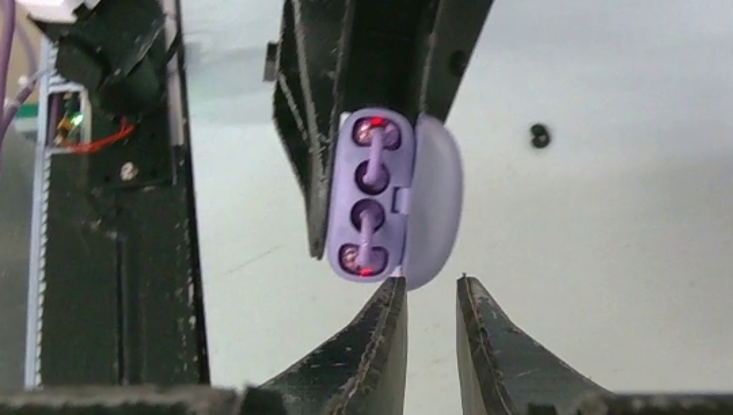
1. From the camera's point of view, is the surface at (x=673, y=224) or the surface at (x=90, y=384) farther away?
the surface at (x=673, y=224)
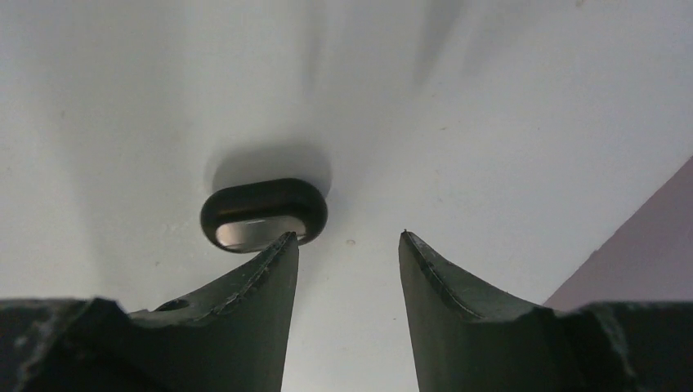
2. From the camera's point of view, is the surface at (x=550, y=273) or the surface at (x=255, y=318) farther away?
the surface at (x=550, y=273)
